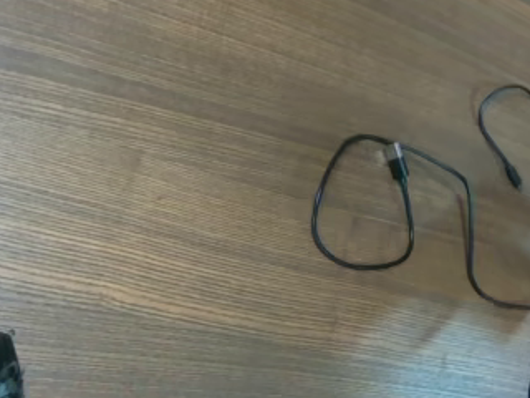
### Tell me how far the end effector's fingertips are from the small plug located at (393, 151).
Around 364 mm to the small plug located at (393, 151).

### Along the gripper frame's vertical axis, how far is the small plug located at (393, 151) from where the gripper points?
In the gripper's own frame, the vertical correction needed to align with the small plug located at (393, 151) is 105 mm down.

